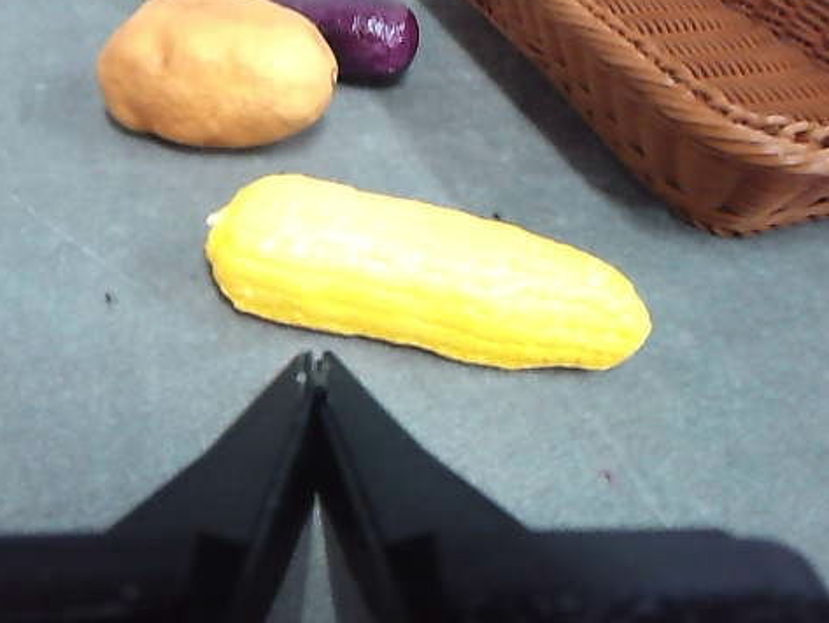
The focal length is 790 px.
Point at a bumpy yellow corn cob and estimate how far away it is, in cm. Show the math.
Position in the image: (307, 251)
Edges: (210, 231), (649, 325)
Size in pixels = sqrt((649 - 210)^2 + (325 - 231)^2) = 449 px
True size ≈ 13.4 cm
Depth = focal length * true size / size in pixels = 790 * 13.4 / 449 = 23.6 cm
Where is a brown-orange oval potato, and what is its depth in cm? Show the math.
Position in the image: (218, 67)
Edges: (99, 66), (335, 66)
Size in pixels = 335 - 99 = 236 px
True size ≈ 9.0 cm
Depth = focal length * true size / size in pixels = 790 * 9.0 / 236 = 30.1 cm
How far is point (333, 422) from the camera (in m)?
0.10
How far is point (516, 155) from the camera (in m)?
0.34
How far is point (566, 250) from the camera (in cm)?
24.2
